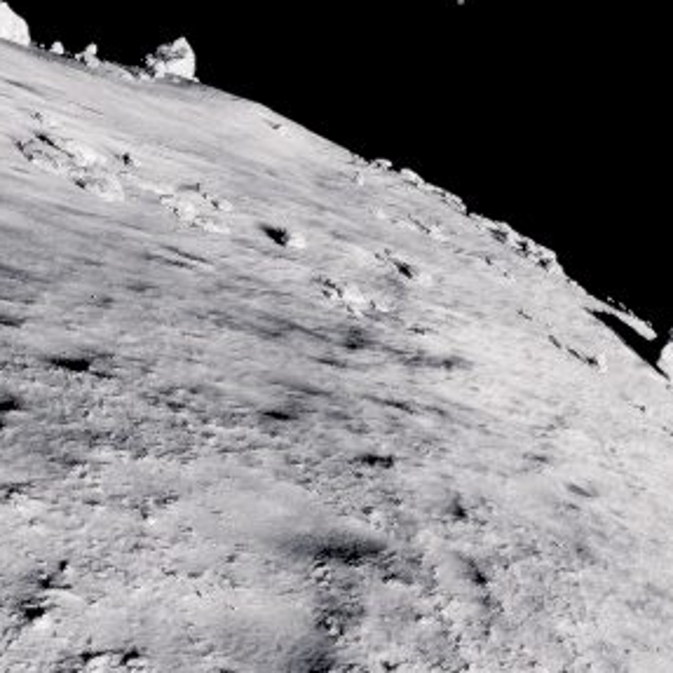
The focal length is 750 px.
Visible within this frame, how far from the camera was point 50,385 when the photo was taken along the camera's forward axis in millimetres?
6510

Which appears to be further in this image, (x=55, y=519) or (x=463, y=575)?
(x=463, y=575)

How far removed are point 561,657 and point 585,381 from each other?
19.6m

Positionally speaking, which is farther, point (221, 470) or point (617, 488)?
point (617, 488)

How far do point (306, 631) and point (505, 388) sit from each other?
46.4ft

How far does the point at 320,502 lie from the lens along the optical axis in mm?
6605

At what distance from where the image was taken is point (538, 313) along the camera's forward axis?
3088 cm

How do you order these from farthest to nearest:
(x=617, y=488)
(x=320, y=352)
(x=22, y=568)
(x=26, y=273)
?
(x=617, y=488) > (x=320, y=352) > (x=26, y=273) > (x=22, y=568)

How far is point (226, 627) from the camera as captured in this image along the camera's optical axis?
4.43 m

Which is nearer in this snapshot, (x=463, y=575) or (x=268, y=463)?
(x=463, y=575)

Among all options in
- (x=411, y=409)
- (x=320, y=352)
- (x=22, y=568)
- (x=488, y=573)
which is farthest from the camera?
(x=320, y=352)

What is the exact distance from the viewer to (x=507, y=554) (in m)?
7.53

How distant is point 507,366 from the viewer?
20.5 metres

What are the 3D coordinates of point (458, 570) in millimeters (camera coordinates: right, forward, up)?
(1092, 6544, -2036)

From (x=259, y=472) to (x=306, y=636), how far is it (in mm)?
2139

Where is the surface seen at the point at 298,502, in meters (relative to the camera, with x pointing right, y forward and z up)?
(-0.28, 6.42, -1.39)

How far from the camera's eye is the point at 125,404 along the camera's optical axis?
6.81m

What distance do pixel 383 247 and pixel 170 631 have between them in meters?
23.9

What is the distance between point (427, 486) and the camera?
8.28 meters

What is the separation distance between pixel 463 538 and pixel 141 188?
13.9m

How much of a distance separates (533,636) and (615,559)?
13.3 ft

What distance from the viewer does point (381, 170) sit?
154 feet

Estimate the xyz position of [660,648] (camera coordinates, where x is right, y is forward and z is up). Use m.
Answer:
(3.09, 6.96, -2.95)
